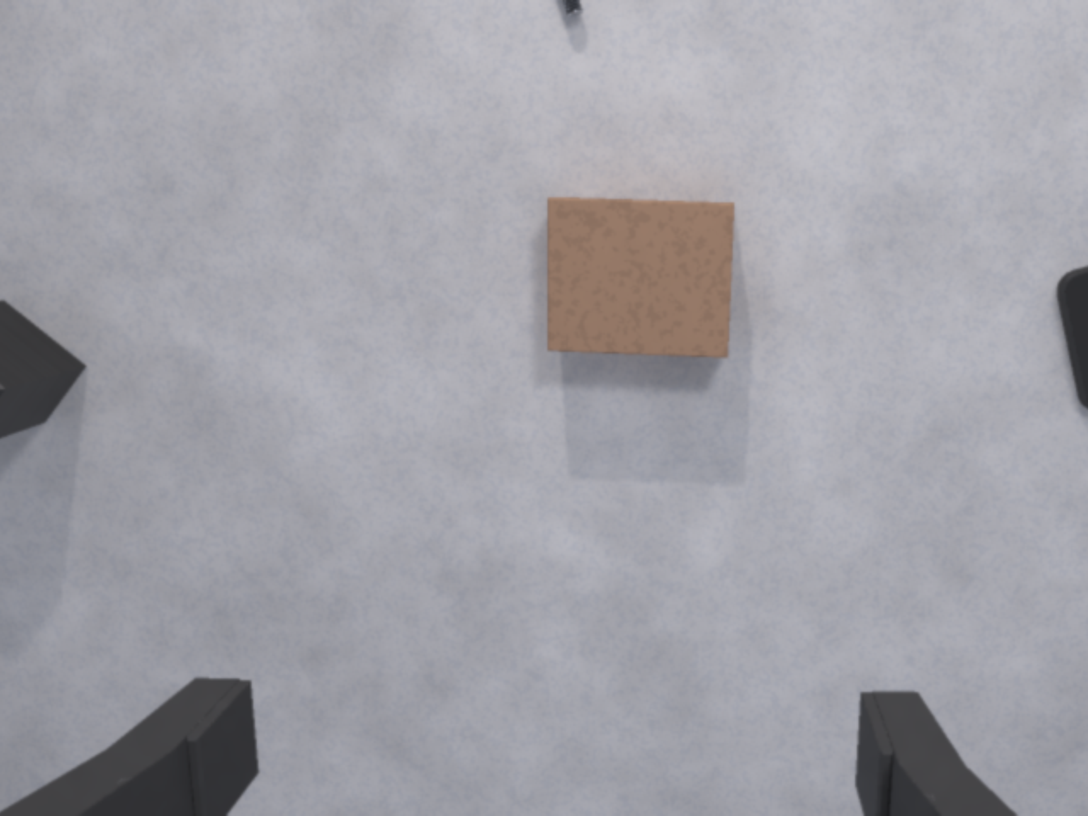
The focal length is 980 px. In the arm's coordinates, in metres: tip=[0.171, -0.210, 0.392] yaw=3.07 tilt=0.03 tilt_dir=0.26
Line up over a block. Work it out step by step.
Block: at (9, 373)
Where the gripper would land: (670, 366)
Gap right in the image ~ -0.293 m
Gap up in the image ~ -0.002 m
Image right, in the arm's axes = (cos(yaw), sin(yaw)) = (cos(3.07), sin(3.07)) = (-0.997, 0.072)
Image up, in the arm's axes = (-sin(yaw), cos(yaw)) = (-0.072, -0.997)
Move = gap right * image right + gap up * image up = -0.293 * (-0.997, 0.072) + (-0.002) * (-0.072, -0.997) = (0.292, -0.019) m
Goal = tip + move = (0.171, -0.210) + (0.292, -0.019) = (0.463, -0.229) m
Length of the move = sqrt(0.292**2 + (-0.019)**2) = 0.293 m
Lined up before the move (within 0.02 m)? 0.293 >= 0.02, so no
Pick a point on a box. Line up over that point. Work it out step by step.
Box: at (640, 276)
Where the gripper would land: (670, 366)
Gap right in the image ~ -0.012 m
Gap up in the image ~ 0.045 m
Image right, in the arm's axes = (cos(yaw), sin(yaw)) = (cos(3.07), sin(3.07)) = (-0.997, 0.072)
Image up, in the arm's axes = (-sin(yaw), cos(yaw)) = (-0.072, -0.997)
Move = gap right * image right + gap up * image up = -0.012 * (-0.997, 0.072) + 0.045 * (-0.072, -0.997) = (0.009, -0.046) m
Goal = tip + move = (0.171, -0.210) + (0.009, -0.046) = (0.180, -0.256) m
Length of the move = sqrt(0.009**2 + (-0.046)**2) = 0.047 m
Lined up before the move (within 0.02 m)? 0.047 >= 0.02, so no
